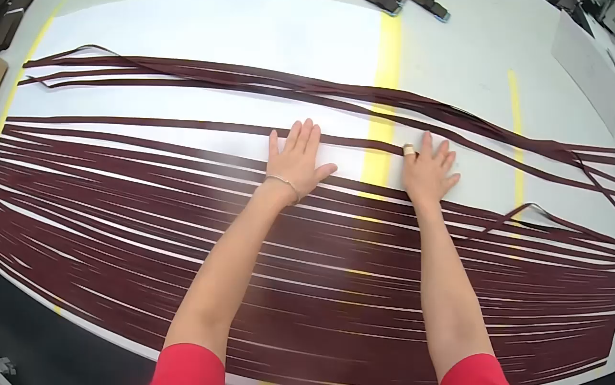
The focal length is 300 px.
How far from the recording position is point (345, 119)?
19.58 inches

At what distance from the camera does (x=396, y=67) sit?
525mm

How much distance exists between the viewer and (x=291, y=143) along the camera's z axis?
18.68 inches

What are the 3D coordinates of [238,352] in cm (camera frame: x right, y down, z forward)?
(-11.9, 27.2, 44.0)

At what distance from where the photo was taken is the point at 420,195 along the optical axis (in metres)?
0.432

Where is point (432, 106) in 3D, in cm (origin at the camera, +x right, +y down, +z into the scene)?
(23.7, -16.6, 50.8)

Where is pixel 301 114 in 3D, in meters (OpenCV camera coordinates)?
(-0.009, -0.134, 0.496)

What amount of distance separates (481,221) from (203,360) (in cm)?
49.1

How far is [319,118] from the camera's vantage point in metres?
0.494

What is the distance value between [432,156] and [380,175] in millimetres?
97

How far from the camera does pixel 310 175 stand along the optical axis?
0.461 m

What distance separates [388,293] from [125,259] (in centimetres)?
45.1

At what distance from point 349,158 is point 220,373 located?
1.236 ft

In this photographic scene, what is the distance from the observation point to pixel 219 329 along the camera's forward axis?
0.976 feet

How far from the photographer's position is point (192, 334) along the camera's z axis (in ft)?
0.896

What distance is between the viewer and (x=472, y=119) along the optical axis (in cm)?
50.2

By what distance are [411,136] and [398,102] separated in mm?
68
